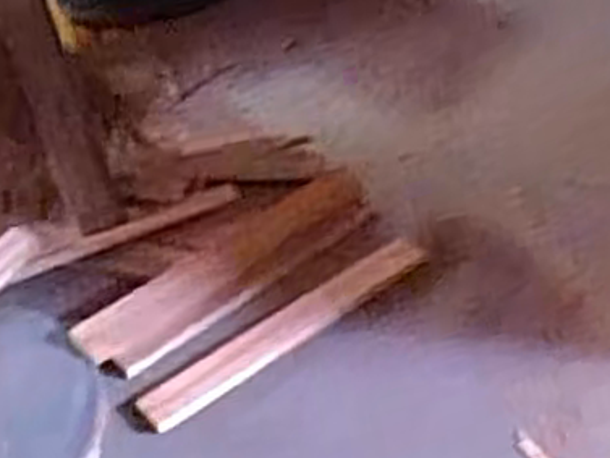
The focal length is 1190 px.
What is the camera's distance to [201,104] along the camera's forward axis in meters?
2.445

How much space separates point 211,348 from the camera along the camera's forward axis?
1.861 metres

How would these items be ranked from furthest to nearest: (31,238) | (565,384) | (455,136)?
(455,136) > (31,238) > (565,384)

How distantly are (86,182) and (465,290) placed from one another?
75.1 centimetres

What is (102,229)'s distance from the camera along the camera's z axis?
2069 mm

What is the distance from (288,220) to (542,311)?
50.1 centimetres

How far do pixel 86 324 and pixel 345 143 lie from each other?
2.136 ft

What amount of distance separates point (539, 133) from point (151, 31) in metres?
0.956

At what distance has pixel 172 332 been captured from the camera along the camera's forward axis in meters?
1.903

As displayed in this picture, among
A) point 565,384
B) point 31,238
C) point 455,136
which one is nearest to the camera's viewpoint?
point 565,384

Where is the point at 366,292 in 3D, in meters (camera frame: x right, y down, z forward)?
(0.100, 0.102, 1.927)

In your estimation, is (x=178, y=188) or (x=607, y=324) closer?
(x=607, y=324)

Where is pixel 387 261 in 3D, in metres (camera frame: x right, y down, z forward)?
(0.138, 0.054, 1.985)

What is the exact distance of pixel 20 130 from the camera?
224.1 cm

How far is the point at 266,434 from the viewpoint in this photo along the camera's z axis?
171.3 cm

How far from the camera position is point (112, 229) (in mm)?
2070

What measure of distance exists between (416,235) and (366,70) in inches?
22.90

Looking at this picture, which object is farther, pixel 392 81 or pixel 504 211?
pixel 392 81

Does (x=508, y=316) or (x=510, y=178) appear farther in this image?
(x=510, y=178)

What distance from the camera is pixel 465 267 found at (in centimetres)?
193.2

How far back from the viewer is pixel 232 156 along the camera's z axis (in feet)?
7.403

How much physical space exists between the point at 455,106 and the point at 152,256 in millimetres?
731

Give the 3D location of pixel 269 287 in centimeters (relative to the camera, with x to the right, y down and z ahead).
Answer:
(-5.8, 9.6, 196.3)
